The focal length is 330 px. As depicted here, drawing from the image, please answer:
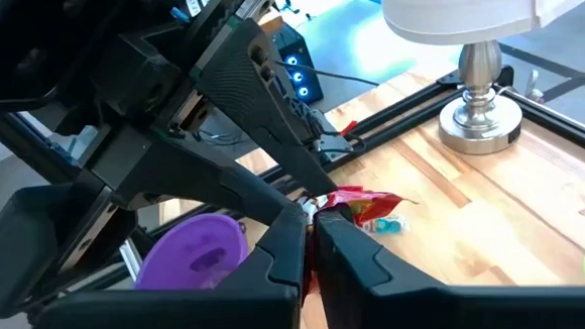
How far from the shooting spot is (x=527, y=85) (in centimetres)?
61.9

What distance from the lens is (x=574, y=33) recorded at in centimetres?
191.9

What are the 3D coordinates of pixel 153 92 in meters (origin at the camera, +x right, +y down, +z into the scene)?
(-0.047, -0.024, 0.109)

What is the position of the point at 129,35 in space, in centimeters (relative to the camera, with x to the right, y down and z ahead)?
(-5.2, -4.1, 10.3)

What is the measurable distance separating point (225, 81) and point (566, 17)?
8.945 feet

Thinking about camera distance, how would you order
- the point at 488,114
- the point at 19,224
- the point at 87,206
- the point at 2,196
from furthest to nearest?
1. the point at 2,196
2. the point at 488,114
3. the point at 87,206
4. the point at 19,224

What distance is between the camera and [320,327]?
44.7 cm

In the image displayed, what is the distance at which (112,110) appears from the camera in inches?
4.28

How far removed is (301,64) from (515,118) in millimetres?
1768

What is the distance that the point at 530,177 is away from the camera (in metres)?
0.499

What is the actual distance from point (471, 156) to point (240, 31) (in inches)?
21.89

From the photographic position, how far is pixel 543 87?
170.3 centimetres

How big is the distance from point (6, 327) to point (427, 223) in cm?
259.4

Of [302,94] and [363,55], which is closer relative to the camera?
[302,94]

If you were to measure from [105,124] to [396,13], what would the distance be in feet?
1.317

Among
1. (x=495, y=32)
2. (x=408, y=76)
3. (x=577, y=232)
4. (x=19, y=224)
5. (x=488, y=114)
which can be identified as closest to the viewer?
(x=19, y=224)

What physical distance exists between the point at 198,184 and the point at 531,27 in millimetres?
389

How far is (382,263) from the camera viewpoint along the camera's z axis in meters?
0.067

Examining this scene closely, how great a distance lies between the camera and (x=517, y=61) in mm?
1916

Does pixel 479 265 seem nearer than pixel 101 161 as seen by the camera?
No

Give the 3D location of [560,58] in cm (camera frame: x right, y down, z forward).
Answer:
(146.1, -58.1, 181.6)

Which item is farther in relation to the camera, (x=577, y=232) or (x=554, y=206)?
(x=554, y=206)

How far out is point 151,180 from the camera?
0.361ft
